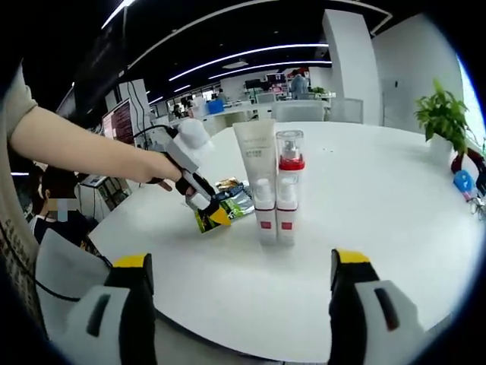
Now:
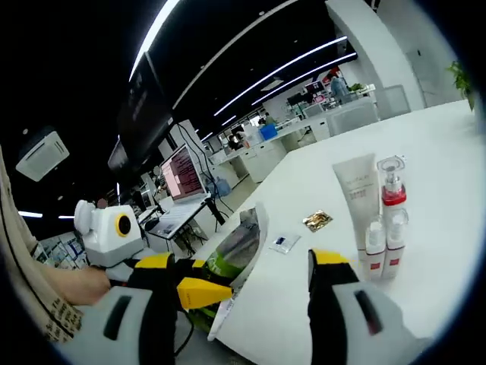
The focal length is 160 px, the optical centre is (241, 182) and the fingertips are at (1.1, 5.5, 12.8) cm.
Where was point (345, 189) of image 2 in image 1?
[241, 146]
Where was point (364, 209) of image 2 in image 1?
[257, 168]
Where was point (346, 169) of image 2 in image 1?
[245, 129]
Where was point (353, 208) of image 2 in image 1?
[248, 165]
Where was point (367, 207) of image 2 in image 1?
[261, 166]
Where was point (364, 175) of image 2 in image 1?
[262, 137]
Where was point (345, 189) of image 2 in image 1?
[242, 147]
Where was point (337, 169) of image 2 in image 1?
[237, 127]
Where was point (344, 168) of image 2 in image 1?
[243, 127]
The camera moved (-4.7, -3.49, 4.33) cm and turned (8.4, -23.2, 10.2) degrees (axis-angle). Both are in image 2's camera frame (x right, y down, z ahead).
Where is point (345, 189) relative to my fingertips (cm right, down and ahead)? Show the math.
In image 1: (241, 146)
Lens distortion: too large to triangulate
Estimated depth ≈ 17.3 cm
Right of the camera ≈ 13.3 cm
Down from the camera ≈ 1.0 cm
From the fingertips = (right, down, depth) − fingertips = (13.3, 1.0, 17.3) − (1.1, 5.5, 12.8) = (12.2, -4.5, 4.5) cm
If I closed now, would that point be between the fingertips? no
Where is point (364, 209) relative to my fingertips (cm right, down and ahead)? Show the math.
In image 1: (257, 168)
Lens distortion: too large to triangulate
Estimated depth ≈ 16.2 cm
Right of the camera ≈ 16.2 cm
Down from the camera ≈ 3.6 cm
From the fingertips = (right, down, depth) − fingertips = (16.2, 3.6, 16.2) − (1.1, 5.5, 12.8) = (15.1, -1.9, 3.4) cm
If I closed now, would that point be between the fingertips? no
